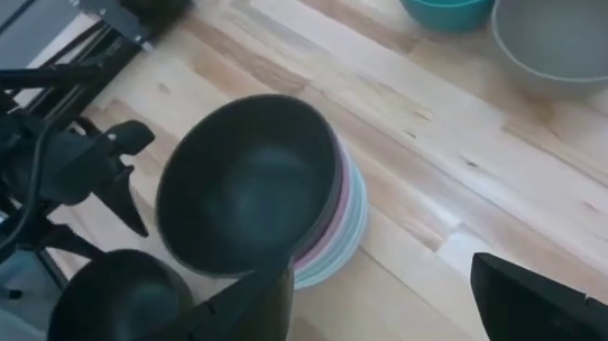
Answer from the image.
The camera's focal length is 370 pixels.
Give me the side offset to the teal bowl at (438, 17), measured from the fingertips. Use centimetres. right: 8.9
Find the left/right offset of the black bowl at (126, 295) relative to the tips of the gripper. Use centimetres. left: 26.9
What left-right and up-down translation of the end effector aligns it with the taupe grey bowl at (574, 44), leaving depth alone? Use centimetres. right: 22.9, up: 8.0
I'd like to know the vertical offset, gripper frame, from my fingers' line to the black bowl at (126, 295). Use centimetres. down: 19.3
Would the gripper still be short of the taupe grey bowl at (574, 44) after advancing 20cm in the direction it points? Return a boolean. true
